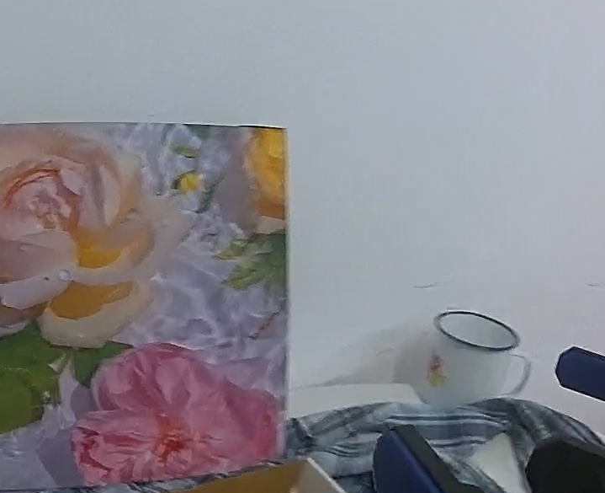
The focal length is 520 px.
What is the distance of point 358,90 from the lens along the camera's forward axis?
0.533m

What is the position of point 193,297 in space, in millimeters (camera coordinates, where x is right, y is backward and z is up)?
(-87, -407, -41)

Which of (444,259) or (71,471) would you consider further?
(444,259)

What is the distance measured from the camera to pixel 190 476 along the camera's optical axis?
405 millimetres

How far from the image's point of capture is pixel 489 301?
29.17 inches

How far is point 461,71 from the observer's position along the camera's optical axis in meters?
0.608

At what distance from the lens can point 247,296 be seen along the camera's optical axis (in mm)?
428

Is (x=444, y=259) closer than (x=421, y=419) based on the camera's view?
No

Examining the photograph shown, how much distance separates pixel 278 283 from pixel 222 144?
0.412ft

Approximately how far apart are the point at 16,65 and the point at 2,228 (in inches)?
5.43

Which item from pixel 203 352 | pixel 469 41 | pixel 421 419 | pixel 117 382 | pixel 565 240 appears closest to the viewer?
pixel 117 382

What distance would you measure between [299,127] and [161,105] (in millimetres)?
143

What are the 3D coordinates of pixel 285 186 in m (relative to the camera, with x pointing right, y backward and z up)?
(-0.014, -0.445, 0.051)

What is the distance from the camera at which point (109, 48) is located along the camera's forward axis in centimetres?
39.2

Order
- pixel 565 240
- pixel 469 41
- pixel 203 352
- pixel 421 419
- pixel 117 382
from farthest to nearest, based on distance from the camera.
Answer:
pixel 565 240 → pixel 469 41 → pixel 421 419 → pixel 203 352 → pixel 117 382

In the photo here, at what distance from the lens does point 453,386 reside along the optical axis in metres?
0.561

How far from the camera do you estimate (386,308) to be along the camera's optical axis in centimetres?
63.5

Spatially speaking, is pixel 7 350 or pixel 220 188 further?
pixel 220 188

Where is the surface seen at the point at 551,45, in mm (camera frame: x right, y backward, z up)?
(410, -705, 308)

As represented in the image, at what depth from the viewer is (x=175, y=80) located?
0.430m

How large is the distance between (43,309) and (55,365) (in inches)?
1.77

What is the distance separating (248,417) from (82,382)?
146 millimetres

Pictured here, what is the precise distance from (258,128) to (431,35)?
0.282 meters
